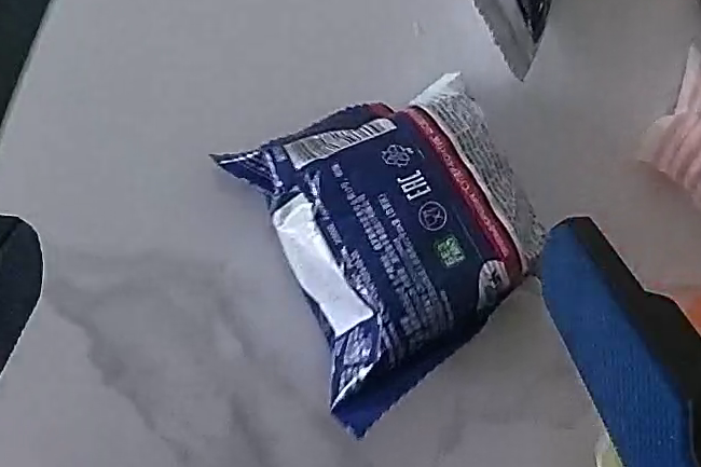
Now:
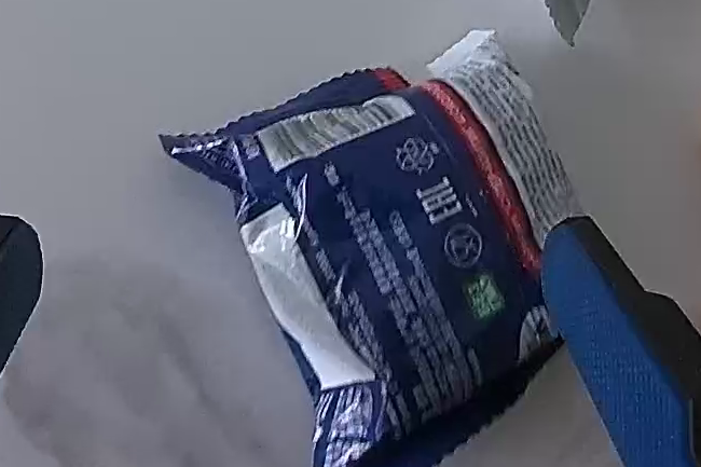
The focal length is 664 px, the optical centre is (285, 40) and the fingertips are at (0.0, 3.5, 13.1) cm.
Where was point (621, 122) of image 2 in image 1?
[565, 139]
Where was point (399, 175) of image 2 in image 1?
[385, 169]
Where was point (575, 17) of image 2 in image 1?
[526, 61]
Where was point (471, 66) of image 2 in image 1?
[440, 96]
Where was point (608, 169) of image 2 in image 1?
[552, 174]
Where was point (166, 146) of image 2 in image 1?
[216, 160]
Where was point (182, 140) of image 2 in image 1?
[228, 156]
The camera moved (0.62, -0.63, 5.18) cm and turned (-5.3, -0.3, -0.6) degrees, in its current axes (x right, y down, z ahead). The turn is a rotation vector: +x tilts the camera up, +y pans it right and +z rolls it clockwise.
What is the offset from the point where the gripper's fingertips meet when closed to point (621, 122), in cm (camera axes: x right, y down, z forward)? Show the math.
Same point in image 1: (565, 139)
Lens distortion: too large to triangulate
Depth by eye ≈ 16.3 cm
Right of the camera ≈ 9.1 cm
Down from the camera ≈ 2.2 cm
From the fingertips = (right, down, depth) - fingertips = (9.1, 2.2, 16.3) - (0.0, 3.5, 13.1) = (9.1, -1.3, 3.2) cm
If I closed now, would that point be between the fingertips? no
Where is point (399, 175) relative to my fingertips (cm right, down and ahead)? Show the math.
Same point in image 1: (385, 169)
Lens distortion: small
Without the rotation = (385, 169) rotated by (5.3, 0.3, 0.6) degrees = (386, 107)
Disparity in y = 107 - 175 = -68 px
Pixels from centre = 107 - 40 = 67 px
Depth = (focal length * move down - pixels from centre * move ahead) / disparity = (664 * (-0.63) - 67 * 5.18) / (-68) = (-418.32 - 347.06) / (-68) = -765.38 / (-68) = 11.3 cm
Right of the camera = (x - centre x) * depth / focal length = (399 - 285) * 11.3 / 664 = 1.9 cm
Down from the camera = (y - centre y) * depth / focal length = (175 - 40) * 11.3 / 664 = 2.3 cm
From the fingertips = (right, down, depth) - fingertips = (1.9, 2.3, 11.3) - (0.0, 3.5, 13.1) = (1.9, -1.2, -1.8) cm
If I closed now, would that point be between the fingertips? maybe
